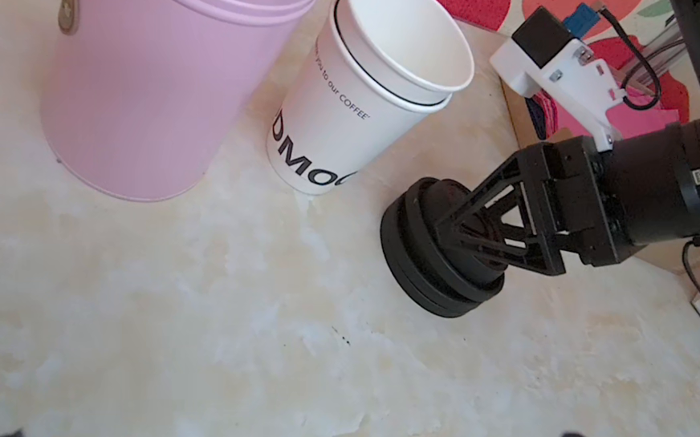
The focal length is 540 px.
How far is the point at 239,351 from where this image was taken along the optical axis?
0.966ft

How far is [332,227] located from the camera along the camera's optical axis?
37.3cm

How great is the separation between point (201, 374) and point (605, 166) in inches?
9.67

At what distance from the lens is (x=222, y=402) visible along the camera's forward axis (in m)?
0.28

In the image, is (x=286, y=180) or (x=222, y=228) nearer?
(x=222, y=228)

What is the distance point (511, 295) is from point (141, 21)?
0.34 metres

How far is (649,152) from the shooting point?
1.013 ft

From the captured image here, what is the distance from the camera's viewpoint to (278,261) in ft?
1.10

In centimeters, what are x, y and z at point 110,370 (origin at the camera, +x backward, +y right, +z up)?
(-25.1, -11.4, -6.6)

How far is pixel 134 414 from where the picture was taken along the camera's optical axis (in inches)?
9.84

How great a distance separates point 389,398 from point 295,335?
6.7 centimetres

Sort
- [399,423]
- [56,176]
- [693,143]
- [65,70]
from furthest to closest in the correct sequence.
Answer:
[399,423] > [693,143] > [56,176] > [65,70]

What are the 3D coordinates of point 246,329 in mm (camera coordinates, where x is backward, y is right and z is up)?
(-302, -59, -56)

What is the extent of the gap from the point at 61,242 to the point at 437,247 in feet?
0.76

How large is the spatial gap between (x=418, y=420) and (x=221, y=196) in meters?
0.17

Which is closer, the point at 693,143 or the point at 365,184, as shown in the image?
the point at 693,143

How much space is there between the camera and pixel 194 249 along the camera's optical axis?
0.30 meters

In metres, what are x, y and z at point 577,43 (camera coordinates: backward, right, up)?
(-0.334, 0.134, 0.100)

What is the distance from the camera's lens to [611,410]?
449 millimetres

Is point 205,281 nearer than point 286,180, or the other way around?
point 205,281

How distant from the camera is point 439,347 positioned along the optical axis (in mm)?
379

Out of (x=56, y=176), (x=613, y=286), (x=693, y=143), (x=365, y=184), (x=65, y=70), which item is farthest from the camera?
(x=613, y=286)
